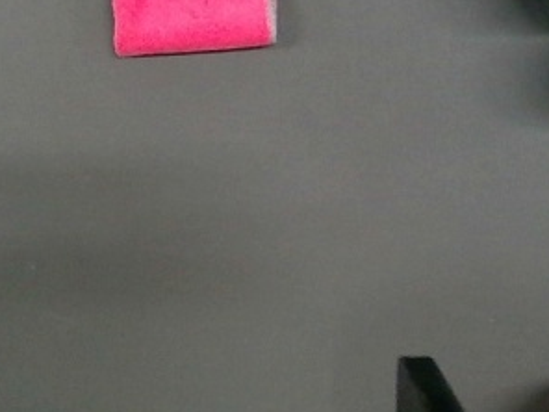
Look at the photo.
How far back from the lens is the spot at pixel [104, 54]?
542 mm, roughly.
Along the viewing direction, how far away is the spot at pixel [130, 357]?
Estimated at 622 mm.
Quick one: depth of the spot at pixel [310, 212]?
584 mm from the camera.
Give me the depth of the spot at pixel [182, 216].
I'd estimate 584 mm.
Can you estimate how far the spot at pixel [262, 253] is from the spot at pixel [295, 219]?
Somewhere around 39 mm.
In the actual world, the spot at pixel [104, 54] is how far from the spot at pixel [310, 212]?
I get 205 mm.
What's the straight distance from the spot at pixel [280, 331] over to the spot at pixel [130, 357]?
It comes to 130 mm.
